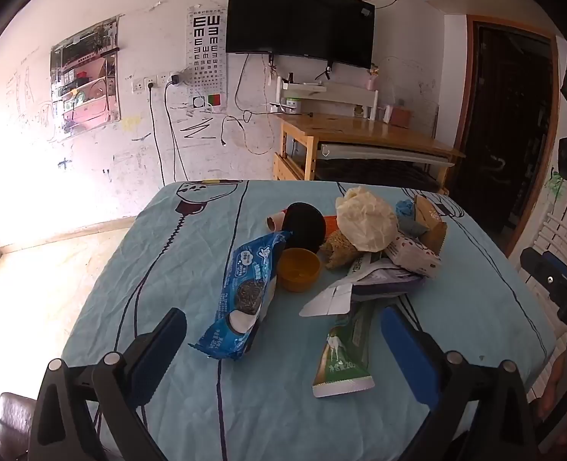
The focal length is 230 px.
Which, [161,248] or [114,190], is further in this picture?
[114,190]

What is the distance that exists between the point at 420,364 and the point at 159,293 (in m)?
0.20

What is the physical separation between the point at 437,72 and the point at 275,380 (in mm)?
2446

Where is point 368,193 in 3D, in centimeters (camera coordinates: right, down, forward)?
(7.4, -3.3, 19.2)

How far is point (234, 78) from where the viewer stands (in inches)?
47.35

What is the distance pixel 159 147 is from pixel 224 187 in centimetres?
126.9

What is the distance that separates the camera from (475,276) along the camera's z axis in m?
0.22

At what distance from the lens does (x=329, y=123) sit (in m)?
1.10

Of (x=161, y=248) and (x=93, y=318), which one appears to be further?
(x=161, y=248)

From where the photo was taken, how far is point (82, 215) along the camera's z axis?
1.33 m

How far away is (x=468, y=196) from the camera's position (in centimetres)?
168.0

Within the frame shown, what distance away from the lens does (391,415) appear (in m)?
0.11

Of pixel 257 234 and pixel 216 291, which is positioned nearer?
pixel 216 291

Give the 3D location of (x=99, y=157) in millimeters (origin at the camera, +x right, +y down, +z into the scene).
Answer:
(-1266, -531, 1186)

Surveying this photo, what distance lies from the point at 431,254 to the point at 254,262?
0.17m

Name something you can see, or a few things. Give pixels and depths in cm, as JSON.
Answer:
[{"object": "white-and-purple pouch", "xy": [359, 286], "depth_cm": 14.4}, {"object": "upright yellow cup", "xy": [299, 269], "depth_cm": 21.9}, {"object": "crumpled cream plastic bag", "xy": [365, 220], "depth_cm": 18.0}, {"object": "green-and-white sachet", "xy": [342, 356], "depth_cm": 12.0}, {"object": "dotted tissue pack", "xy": [413, 252], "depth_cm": 18.6}, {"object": "light blue tablecloth", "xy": [203, 402], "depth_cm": 11.4}]

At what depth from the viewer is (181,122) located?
1.26 m

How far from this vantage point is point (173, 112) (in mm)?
1210
